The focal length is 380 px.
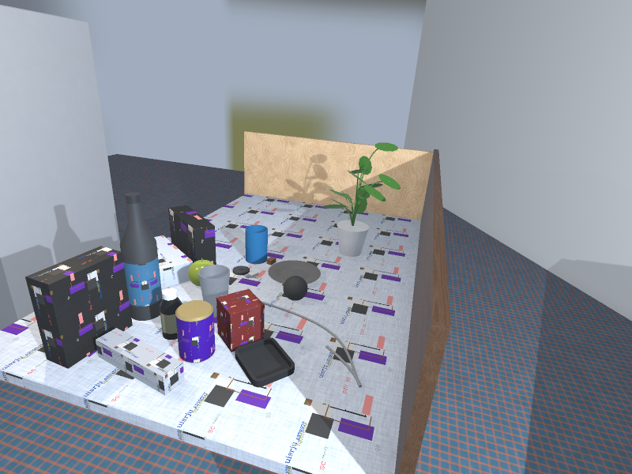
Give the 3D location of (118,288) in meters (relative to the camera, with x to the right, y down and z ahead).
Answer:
(-0.428, 0.112, 0.813)

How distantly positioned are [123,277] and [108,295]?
0.158 ft

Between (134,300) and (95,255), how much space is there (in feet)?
0.489

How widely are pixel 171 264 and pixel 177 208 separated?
0.235 m

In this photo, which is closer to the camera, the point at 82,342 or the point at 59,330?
the point at 59,330

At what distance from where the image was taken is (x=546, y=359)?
6.998 ft

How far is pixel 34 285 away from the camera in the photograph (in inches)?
26.85

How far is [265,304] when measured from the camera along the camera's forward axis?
98.8cm

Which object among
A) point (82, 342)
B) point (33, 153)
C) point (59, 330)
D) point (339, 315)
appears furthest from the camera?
point (33, 153)

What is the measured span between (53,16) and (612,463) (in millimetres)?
3150

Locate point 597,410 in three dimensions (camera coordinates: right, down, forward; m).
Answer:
(1.356, 0.835, 1.810)

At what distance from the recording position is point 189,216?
113.4cm

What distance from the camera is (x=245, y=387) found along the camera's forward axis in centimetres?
72.4

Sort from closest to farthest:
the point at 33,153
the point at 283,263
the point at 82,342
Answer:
the point at 82,342, the point at 283,263, the point at 33,153

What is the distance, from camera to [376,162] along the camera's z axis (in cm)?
167.5

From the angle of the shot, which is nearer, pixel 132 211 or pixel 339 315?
pixel 132 211

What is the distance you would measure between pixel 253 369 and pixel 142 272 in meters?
0.334

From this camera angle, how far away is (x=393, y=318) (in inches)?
38.23

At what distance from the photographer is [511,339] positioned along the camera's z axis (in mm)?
2290

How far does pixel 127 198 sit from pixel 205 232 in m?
0.291

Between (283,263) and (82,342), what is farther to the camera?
(283,263)

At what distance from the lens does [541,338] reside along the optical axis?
2.318 metres

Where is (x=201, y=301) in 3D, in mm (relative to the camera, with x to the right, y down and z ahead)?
(-242, 135, 790)
